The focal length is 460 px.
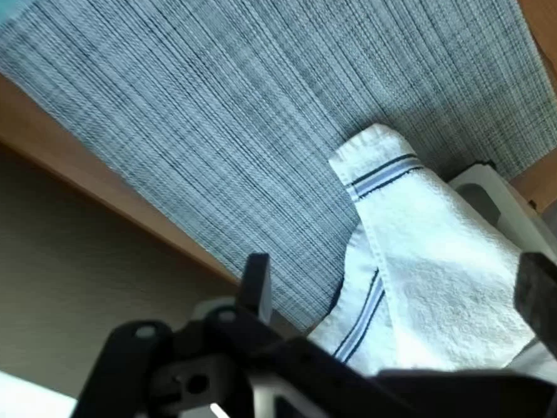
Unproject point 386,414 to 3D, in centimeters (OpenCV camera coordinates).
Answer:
(1.7, 3.3, 7.3)

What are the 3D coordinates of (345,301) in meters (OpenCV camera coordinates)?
(0.065, 0.089, 0.439)

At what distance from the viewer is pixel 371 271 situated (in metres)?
0.419

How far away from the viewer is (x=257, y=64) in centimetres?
34.6

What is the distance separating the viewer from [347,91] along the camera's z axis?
36.7 cm

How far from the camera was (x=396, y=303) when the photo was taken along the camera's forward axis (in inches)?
14.46

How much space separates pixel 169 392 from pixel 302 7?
29.4 centimetres

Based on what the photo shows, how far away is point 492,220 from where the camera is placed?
14.16 inches

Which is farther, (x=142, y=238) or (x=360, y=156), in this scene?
(x=142, y=238)

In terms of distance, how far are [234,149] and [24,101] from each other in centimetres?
15.0

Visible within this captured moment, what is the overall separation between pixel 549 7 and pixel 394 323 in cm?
28.7

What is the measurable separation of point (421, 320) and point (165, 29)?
286 millimetres

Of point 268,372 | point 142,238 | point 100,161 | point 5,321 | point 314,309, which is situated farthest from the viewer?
point 314,309

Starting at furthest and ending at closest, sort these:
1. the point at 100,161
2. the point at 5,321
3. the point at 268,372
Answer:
1. the point at 100,161
2. the point at 5,321
3. the point at 268,372

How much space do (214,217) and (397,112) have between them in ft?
0.590

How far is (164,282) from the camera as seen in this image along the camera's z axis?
0.426m

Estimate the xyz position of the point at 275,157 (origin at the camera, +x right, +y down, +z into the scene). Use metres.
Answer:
(-0.002, -0.043, 0.384)

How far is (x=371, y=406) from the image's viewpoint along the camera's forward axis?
0.075 m

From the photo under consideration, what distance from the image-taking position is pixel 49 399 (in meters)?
0.319

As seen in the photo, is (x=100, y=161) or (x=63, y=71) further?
(x=100, y=161)

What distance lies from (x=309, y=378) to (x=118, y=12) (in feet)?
1.005

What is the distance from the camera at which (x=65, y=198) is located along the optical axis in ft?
1.220

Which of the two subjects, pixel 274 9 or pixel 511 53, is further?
pixel 511 53
